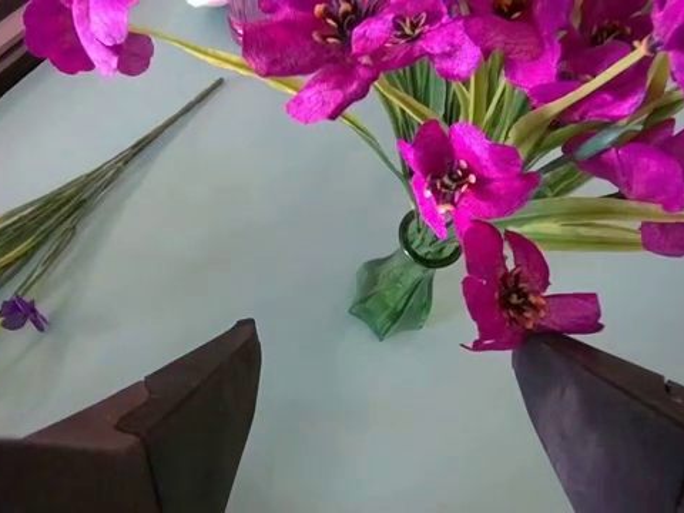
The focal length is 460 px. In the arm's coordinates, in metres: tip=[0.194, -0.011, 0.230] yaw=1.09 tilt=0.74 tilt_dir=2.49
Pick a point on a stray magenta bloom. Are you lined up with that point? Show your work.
Stray magenta bloom: pixel (510, 307)
Going straight down, the gripper lands at: (314, 408)
Gap right in the picture: about 0.023 m
Gap up in the picture: about 0.005 m
Picture right, in the arm's axes = (cos(yaw), sin(yaw)) = (cos(1.09), sin(1.09)) = (0.462, 0.887)
Picture up, in the arm's axes = (-sin(yaw), cos(yaw)) = (-0.887, 0.462)
Move = gap right * picture right + gap up * picture up = 0.023 * (0.462, 0.887) + 0.005 * (-0.887, 0.462) = (0.006, 0.023) m
Target = tip + move = (0.194, -0.011) + (0.006, 0.023) = (0.200, 0.012) m
Length of the move = sqrt(0.006^2 + 0.023^2) = 0.024 m
Lined up (within 0.02 m)? 0.024 >= 0.02, so no
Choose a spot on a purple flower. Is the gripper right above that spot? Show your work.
Purple flower: pixel (17, 312)
Going straight down, the gripper lands at: (314, 408)
Gap right in the picture: about -0.201 m
Gap up in the picture: about 0.057 m
Picture right, in the arm's axes = (cos(yaw), sin(yaw)) = (cos(1.09), sin(1.09)) = (0.462, 0.887)
Picture up, in the arm's axes = (-sin(yaw), cos(yaw)) = (-0.887, 0.462)
Move = gap right * picture right + gap up * picture up = -0.201 * (0.462, 0.887) + 0.057 * (-0.887, 0.462) = (-0.143, -0.152) m
Target = tip + move = (0.194, -0.011) + (-0.143, -0.152) = (0.051, -0.163) m
Length of the move = sqrt((-0.143)^2 + (-0.152)^2) = 0.209 m
Lined up (within 0.02 m)? 0.209 >= 0.02, so no
